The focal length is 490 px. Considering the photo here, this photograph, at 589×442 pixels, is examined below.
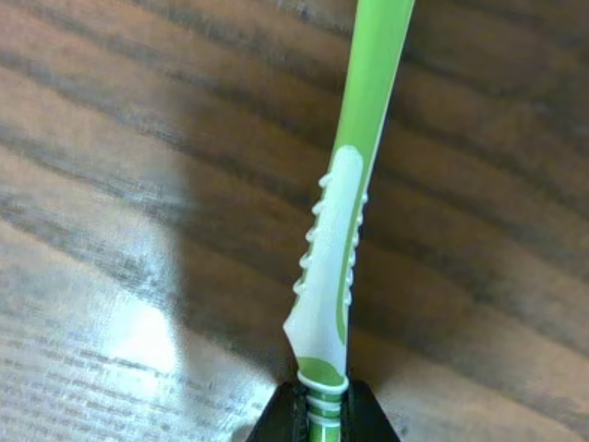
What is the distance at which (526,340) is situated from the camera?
9.4 cm

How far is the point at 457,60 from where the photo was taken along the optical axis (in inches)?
3.24

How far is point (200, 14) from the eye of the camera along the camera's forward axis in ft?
0.27

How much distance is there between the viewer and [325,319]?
3.57 inches

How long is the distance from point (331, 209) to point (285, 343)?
0.095 ft

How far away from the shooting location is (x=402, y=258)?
91 millimetres

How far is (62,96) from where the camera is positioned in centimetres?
8.6

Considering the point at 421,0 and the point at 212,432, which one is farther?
the point at 212,432

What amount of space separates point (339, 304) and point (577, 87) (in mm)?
57

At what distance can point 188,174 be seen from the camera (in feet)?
0.29

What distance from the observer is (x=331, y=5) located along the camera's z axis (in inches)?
3.19

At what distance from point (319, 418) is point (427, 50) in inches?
2.69

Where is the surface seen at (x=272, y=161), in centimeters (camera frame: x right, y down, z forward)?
(-0.4, -1.1, 8.7)

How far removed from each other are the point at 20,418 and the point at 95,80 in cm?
7.1

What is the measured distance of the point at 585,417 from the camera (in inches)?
3.84

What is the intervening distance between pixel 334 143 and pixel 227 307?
37 mm

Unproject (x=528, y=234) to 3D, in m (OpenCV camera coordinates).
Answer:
(0.044, 0.003, 0.089)

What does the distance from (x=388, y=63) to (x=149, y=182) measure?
47 mm

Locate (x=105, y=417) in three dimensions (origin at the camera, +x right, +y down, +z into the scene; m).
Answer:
(-0.039, 0.041, 0.100)
